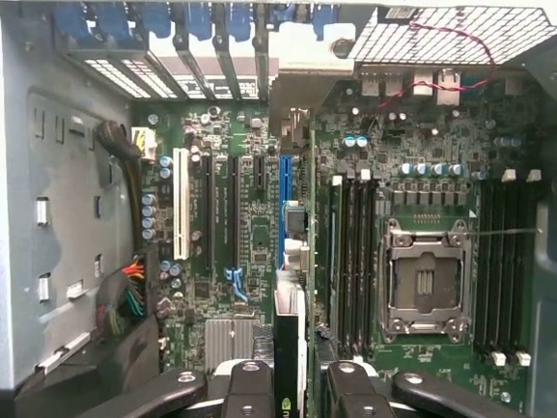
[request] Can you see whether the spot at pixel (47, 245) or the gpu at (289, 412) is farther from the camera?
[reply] the spot at pixel (47, 245)
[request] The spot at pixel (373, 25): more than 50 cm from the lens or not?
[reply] no
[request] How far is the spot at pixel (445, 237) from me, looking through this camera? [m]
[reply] 0.309 m
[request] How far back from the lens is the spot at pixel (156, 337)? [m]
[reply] 0.283 m
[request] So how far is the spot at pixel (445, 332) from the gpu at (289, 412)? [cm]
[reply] 23.8 cm
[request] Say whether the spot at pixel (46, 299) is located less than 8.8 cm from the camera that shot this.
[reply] no
